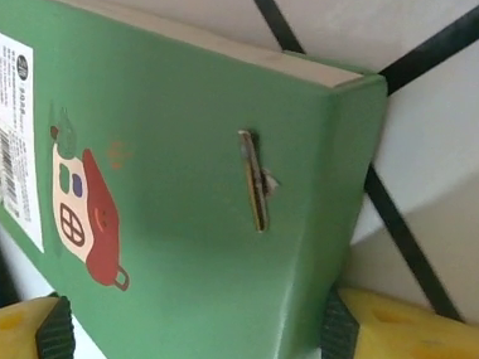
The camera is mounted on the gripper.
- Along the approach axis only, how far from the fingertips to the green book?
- ~0.6 in
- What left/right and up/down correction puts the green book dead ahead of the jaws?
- left: 0.1 in / up: 1.0 in
